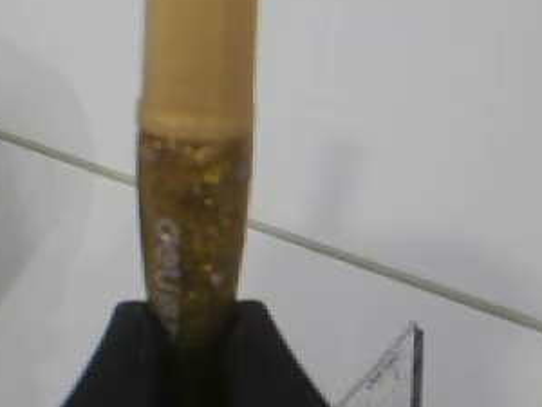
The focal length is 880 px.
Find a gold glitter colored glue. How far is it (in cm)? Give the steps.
Location: (196, 113)
Edges: (142, 218), (245, 223)
Span in pixels = √((245 − 142)² + (223 − 218)²) = 103 px
Physical span ≈ 1.2 cm
Depth = focal length × physical span / span in pixels = 880 × 1.2 / 103 = 10.3 cm
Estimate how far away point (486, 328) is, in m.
0.304
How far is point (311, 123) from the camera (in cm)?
37.3
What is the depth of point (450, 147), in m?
0.356
